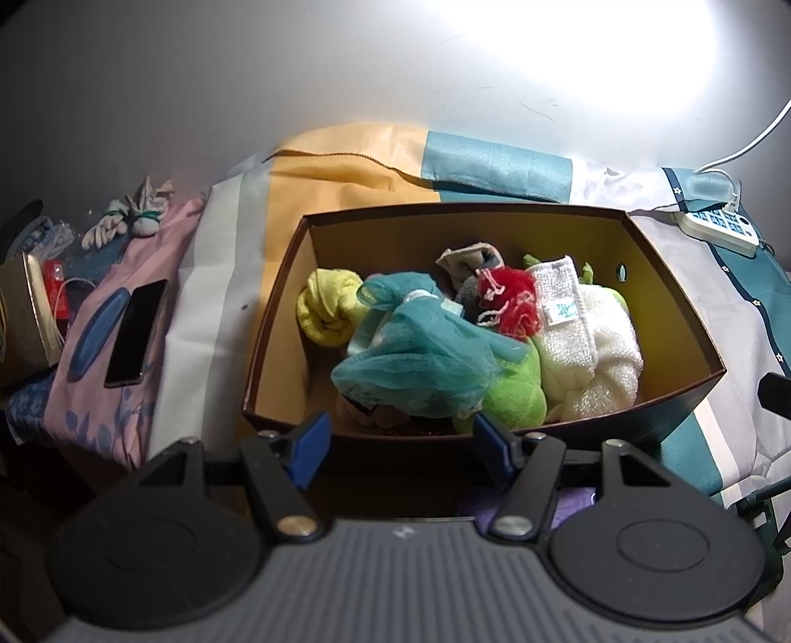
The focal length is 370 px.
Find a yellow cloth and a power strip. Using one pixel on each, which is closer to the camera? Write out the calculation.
Yellow cloth: at (330, 311), depth ≈ 29.8 cm
Power strip: at (715, 228), depth ≈ 42.9 cm
Comparison: 29.8 < 42.9
Closer to the camera: yellow cloth
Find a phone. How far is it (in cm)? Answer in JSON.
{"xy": [127, 360], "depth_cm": 37.4}
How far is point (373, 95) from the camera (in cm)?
47.1
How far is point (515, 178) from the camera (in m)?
0.497
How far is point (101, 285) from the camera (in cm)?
44.9
